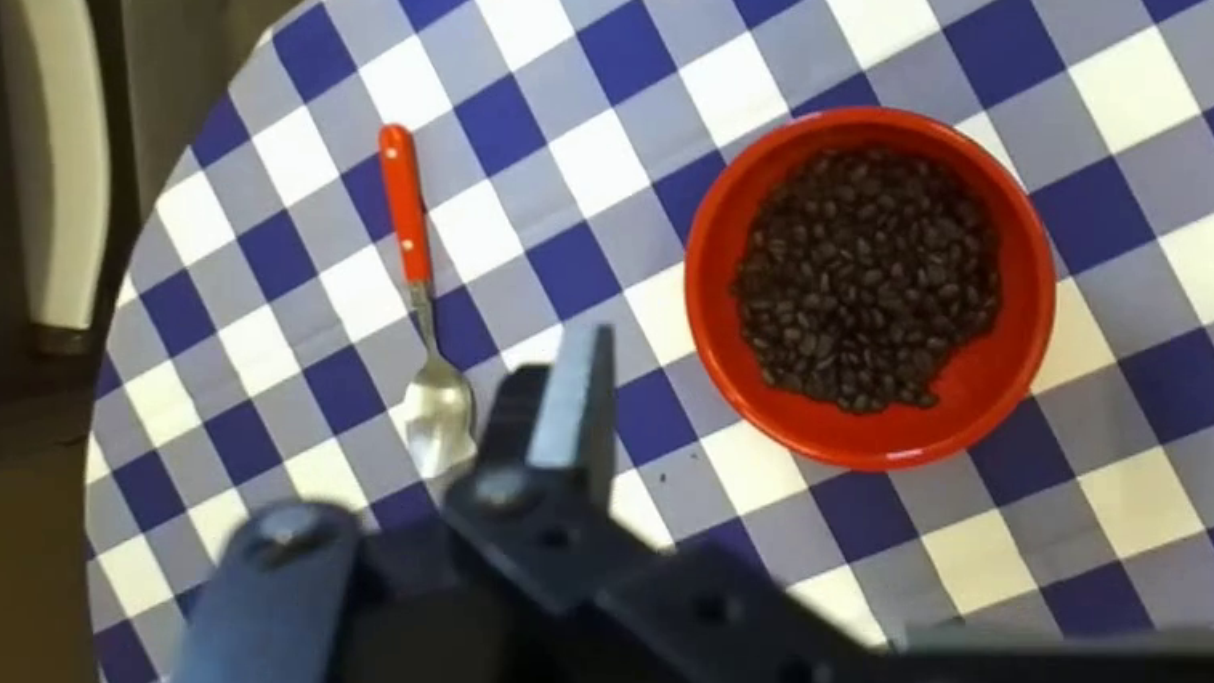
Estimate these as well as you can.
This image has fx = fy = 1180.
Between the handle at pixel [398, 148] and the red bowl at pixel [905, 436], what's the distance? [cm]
approximately 31.6 centimeters

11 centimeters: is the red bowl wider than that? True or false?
true

